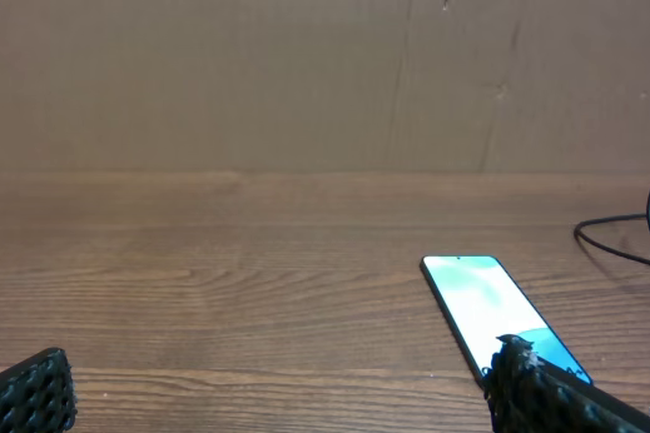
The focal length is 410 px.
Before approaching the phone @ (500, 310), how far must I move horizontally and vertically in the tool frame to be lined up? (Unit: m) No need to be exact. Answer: Right by 0.19 metres and down by 0.14 metres.
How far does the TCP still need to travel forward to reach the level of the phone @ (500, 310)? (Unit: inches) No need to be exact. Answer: ~8 inches.
